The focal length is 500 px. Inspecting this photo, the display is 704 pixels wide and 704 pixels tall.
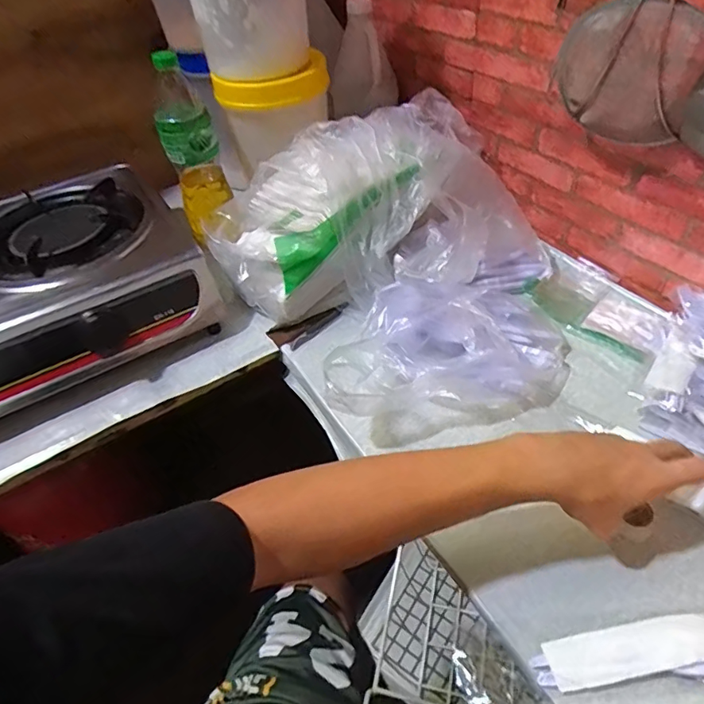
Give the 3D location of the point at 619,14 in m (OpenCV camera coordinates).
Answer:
(0.250, -0.315, 0.466)

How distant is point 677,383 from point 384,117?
49.7cm

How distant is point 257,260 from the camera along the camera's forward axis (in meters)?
0.625

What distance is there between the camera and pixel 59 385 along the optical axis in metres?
0.577

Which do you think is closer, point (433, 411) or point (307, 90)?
point (433, 411)

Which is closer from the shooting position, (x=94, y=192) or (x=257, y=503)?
(x=257, y=503)

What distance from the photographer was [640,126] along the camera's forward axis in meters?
0.555

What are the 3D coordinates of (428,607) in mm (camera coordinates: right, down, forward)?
(109, 364, 710)

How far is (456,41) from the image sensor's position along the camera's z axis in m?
0.753

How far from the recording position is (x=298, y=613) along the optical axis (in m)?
0.652

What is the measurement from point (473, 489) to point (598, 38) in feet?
1.491

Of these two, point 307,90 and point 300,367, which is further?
point 307,90

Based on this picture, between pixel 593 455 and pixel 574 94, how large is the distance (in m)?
0.407

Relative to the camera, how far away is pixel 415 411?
0.560 meters

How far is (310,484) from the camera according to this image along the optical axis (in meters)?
0.366

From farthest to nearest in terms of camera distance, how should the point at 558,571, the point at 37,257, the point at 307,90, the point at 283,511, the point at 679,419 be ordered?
the point at 307,90
the point at 37,257
the point at 679,419
the point at 558,571
the point at 283,511

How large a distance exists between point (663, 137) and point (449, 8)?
0.378 m

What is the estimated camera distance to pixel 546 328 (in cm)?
60.1

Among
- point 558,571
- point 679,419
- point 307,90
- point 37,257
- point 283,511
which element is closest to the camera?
point 283,511

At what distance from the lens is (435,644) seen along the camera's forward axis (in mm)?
683

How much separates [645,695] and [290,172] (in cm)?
64.8

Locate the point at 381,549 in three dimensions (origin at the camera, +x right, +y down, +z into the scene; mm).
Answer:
(22, 147, 372)

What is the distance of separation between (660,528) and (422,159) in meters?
0.483
